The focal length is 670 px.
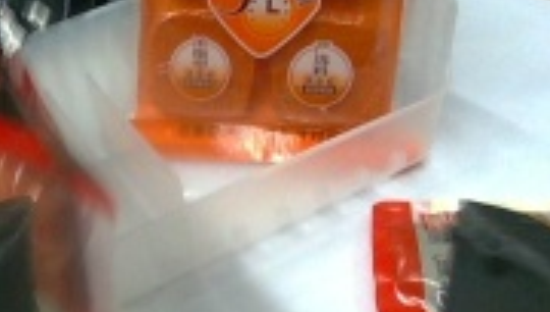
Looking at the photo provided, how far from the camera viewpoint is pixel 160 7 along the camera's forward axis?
38.3 centimetres

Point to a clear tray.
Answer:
[288, 178]

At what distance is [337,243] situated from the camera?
1.144 ft

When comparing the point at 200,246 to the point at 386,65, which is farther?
the point at 386,65

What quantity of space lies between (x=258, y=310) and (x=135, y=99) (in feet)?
0.535

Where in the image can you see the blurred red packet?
[41, 178]

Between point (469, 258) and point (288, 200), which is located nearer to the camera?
point (469, 258)

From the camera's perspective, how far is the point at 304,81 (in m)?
0.384

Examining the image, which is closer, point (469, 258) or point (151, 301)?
point (469, 258)

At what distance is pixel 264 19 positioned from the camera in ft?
1.230

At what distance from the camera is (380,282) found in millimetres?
305

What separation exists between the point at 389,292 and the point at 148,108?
185 millimetres

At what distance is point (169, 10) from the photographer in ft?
1.253

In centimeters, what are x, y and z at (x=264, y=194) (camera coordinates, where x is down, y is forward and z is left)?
(1.9, 32.7, 0.6)

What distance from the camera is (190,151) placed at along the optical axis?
40.6 centimetres

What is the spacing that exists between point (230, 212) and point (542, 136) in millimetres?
197

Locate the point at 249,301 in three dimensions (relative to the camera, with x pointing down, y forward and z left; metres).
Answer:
(0.070, 0.320, 0.013)

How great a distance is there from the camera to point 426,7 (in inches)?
14.64

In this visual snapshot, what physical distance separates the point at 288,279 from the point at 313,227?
0.039 metres
